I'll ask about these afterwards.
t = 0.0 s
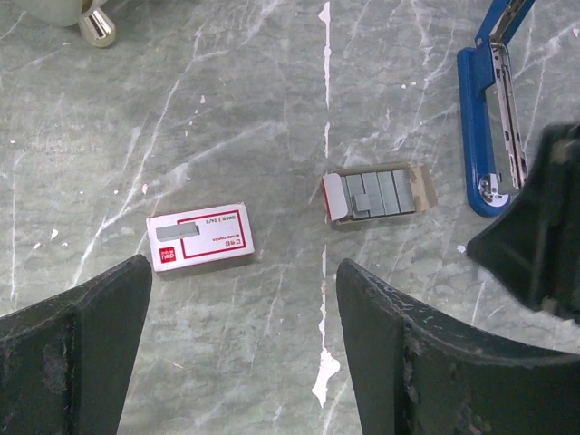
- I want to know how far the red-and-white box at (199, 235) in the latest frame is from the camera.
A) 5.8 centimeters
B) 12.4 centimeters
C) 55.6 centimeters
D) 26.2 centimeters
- D)
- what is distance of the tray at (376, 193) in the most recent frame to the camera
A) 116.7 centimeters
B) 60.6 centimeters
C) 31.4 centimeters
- C)
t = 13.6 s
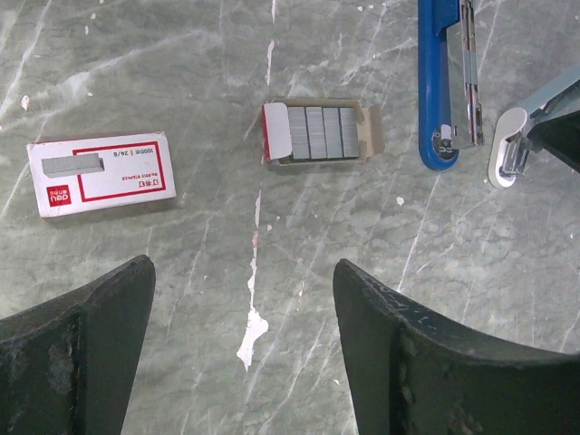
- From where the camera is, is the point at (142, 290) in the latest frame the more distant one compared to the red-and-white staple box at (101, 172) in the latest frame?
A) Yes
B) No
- B)
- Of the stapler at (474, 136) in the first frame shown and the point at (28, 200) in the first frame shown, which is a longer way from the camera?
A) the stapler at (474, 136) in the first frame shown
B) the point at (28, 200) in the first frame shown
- A)
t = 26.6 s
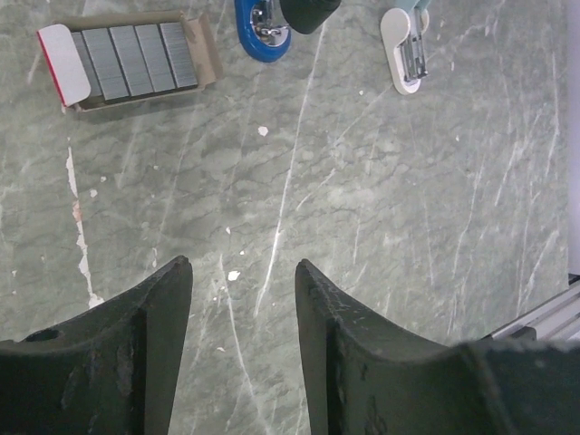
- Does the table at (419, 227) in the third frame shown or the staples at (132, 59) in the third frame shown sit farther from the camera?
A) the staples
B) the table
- B)
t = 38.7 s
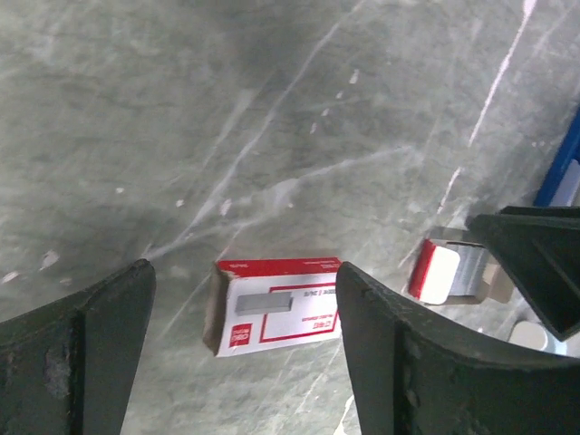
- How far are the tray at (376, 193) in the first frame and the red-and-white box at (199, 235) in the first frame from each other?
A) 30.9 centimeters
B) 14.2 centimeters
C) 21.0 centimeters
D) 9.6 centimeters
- B)
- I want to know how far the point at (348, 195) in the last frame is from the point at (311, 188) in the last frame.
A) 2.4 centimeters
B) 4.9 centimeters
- A)
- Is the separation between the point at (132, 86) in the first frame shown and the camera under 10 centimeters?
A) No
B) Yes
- A)
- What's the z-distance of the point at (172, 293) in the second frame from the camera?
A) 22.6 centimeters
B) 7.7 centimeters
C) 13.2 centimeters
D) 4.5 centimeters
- A)
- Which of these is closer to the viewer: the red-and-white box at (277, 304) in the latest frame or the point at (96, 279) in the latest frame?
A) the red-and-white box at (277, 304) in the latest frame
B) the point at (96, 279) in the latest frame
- B)
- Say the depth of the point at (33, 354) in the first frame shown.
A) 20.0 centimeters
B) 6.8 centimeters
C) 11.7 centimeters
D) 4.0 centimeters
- B)
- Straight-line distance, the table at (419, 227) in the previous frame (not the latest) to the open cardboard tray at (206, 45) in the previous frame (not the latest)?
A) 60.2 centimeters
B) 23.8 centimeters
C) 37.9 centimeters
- B)
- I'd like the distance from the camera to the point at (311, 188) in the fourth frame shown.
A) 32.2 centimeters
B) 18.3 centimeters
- B)
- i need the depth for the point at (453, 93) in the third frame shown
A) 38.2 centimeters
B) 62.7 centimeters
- A)
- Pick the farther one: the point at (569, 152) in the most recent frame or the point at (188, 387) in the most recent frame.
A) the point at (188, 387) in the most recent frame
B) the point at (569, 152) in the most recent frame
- B)
